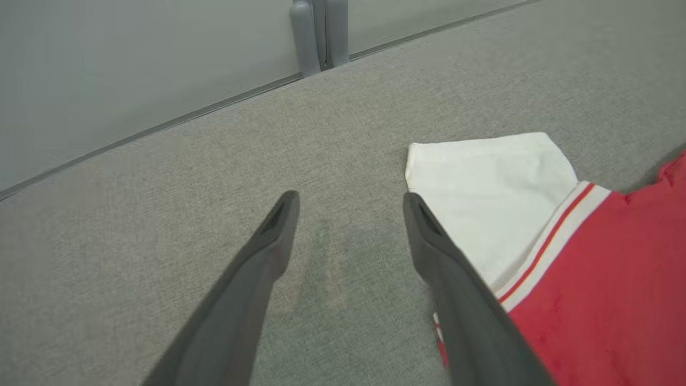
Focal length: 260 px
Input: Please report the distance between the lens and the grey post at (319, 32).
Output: About 50.0 cm from the camera.
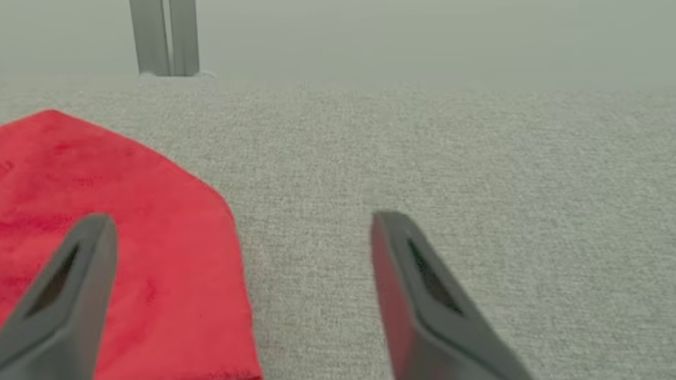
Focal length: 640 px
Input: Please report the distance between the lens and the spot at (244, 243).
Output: About 27.9 cm from the camera.
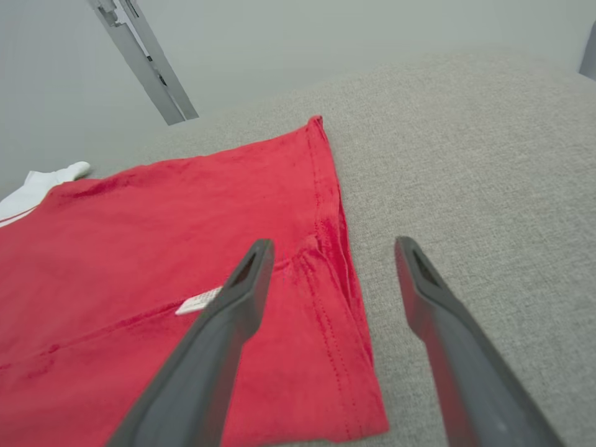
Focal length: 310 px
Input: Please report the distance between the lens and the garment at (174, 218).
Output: About 25.1 cm from the camera.
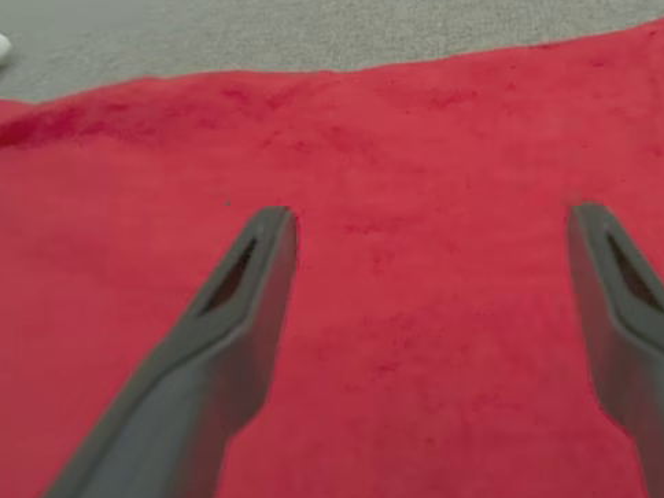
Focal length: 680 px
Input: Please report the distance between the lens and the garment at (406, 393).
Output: About 13.3 cm from the camera.
